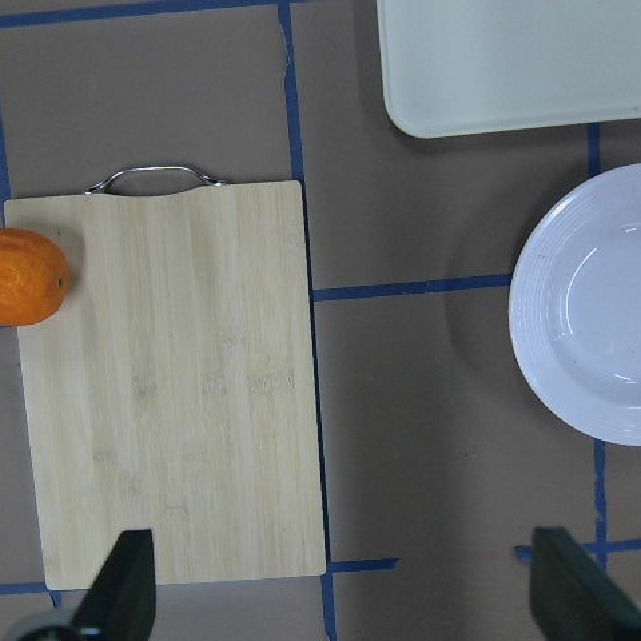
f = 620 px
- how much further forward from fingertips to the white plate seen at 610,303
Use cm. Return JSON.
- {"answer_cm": 35.5}
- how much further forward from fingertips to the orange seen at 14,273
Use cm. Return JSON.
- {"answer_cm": 28.3}
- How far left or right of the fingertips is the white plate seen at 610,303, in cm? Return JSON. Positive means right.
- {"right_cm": 25.3}
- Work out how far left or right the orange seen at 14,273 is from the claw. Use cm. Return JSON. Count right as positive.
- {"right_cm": -20.7}
